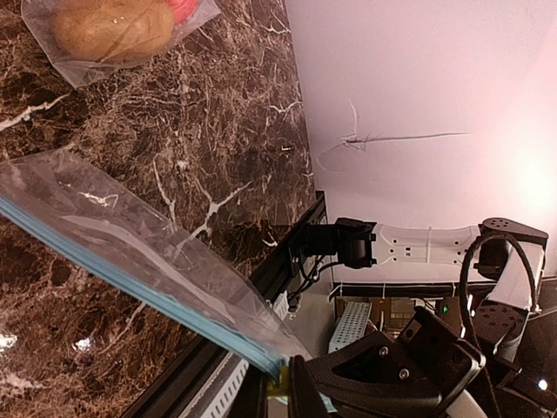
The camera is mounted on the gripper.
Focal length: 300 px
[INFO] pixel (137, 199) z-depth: 22.5 cm
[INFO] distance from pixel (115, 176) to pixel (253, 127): 25.6 cm
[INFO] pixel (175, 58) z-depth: 26.5 cm
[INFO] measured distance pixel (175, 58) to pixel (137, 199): 15.0 cm
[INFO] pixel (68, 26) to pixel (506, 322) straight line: 40.9 cm
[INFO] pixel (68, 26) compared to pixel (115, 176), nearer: Pixel (68, 26)
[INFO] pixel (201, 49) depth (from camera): 30.5 cm
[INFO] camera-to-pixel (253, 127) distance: 42.4 cm
